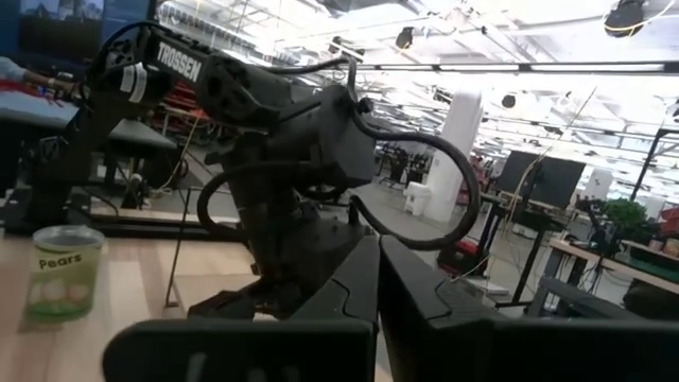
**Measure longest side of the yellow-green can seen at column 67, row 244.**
About 11.5 cm.

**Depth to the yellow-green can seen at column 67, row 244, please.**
Looks like 40.3 cm.

